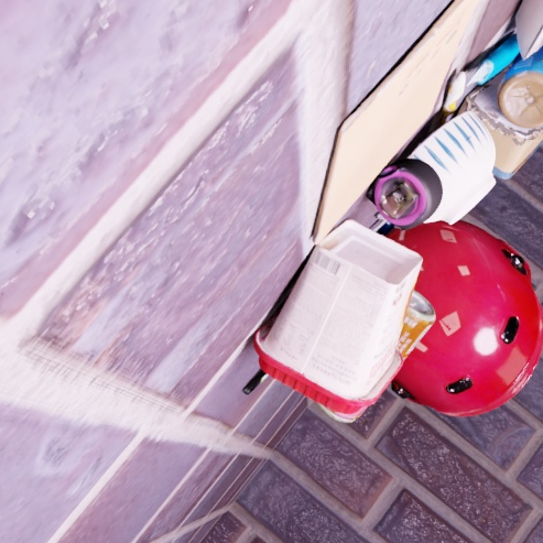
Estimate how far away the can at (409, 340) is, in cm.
103.0
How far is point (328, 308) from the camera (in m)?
0.793
